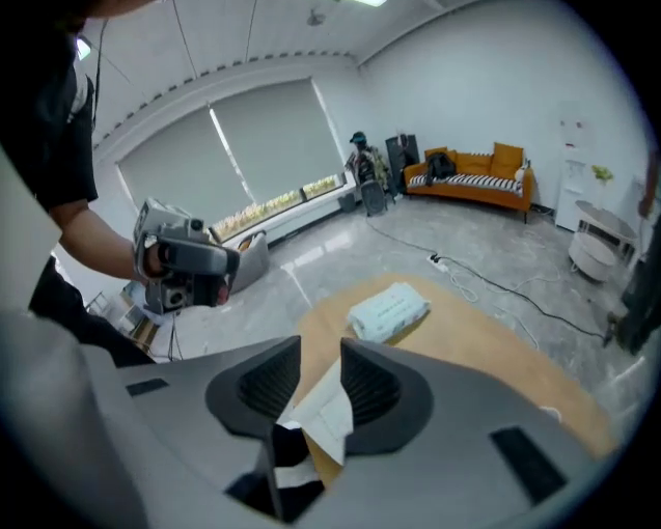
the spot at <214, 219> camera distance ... 2.07 m
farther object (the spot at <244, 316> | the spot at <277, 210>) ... the spot at <277, 210>
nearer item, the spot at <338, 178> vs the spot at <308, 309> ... the spot at <308, 309>
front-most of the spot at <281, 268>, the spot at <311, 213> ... the spot at <281, 268>
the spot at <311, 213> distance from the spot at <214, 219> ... 1.61 m
